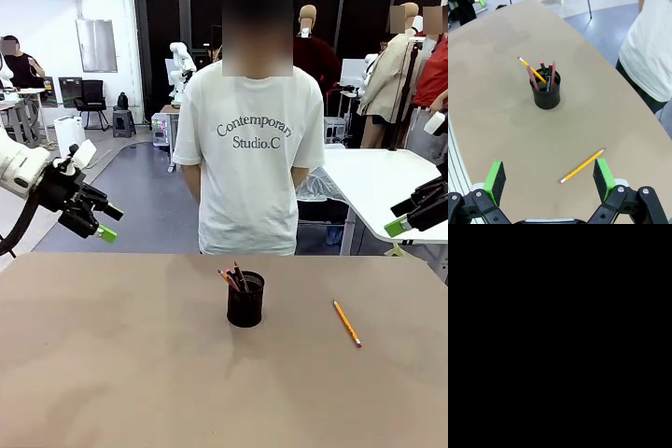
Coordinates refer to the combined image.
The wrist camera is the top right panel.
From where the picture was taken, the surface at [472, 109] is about 514 millimetres away.
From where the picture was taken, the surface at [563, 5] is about 2437 millimetres away.
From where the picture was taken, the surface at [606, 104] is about 526 millimetres away.
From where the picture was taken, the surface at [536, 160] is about 448 millimetres away.
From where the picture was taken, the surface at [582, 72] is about 582 millimetres away.
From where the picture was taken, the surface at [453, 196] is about 82 millimetres away.
